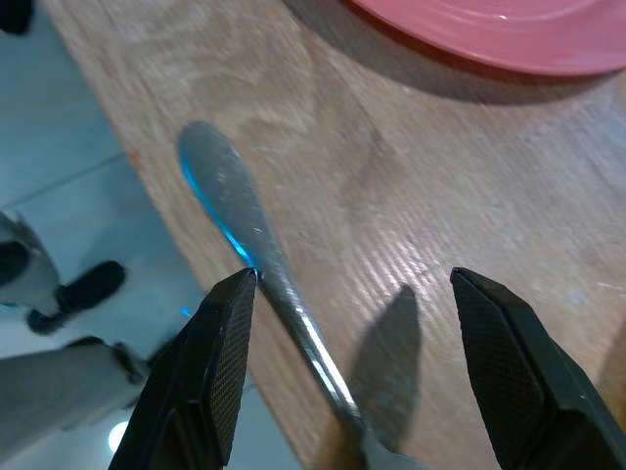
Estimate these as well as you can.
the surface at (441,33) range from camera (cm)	14
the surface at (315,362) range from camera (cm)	11
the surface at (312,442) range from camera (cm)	11
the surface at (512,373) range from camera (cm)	7
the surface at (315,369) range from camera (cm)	11
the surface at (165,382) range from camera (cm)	7
